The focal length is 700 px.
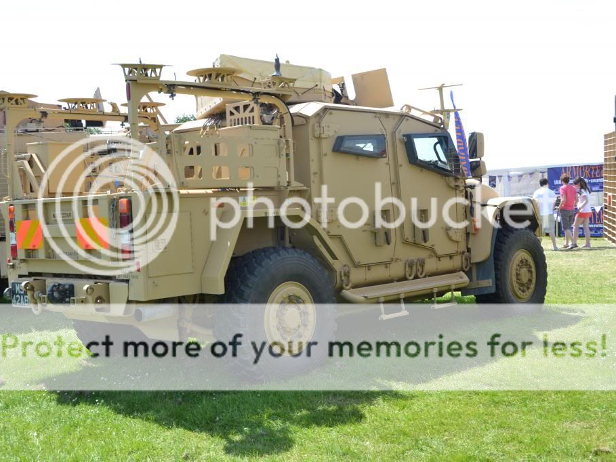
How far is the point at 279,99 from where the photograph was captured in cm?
635

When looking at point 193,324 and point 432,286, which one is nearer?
point 193,324

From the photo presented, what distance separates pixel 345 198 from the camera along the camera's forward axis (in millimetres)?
6967

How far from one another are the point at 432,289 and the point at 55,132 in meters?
6.10

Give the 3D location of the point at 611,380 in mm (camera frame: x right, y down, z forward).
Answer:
(2385, 1174, 5478)

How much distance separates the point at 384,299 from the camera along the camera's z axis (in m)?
7.09

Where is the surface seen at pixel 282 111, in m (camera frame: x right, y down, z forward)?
(-0.24, -1.11, 6.47)

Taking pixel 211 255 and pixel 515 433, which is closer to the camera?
pixel 515 433

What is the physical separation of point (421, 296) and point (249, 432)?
361 cm

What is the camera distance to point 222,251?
5.57 m

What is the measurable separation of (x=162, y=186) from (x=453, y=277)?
4002mm

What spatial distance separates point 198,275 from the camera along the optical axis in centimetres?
563

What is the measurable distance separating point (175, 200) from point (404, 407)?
7.73 feet

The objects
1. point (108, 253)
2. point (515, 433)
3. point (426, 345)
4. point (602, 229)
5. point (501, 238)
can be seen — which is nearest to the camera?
point (515, 433)

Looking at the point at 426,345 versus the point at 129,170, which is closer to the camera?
the point at 129,170

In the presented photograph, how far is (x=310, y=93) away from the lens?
768cm

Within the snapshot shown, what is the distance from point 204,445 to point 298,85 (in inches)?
174

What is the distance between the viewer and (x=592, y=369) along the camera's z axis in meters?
5.84

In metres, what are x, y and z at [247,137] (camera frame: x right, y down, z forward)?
(-0.53, -0.82, 6.05)

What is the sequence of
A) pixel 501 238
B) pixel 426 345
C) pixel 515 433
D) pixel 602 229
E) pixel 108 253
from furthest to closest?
pixel 602 229, pixel 501 238, pixel 426 345, pixel 108 253, pixel 515 433

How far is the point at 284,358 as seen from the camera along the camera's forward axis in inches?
231

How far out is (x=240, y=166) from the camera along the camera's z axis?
602 cm

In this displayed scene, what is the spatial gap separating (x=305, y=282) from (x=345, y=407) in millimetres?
1284
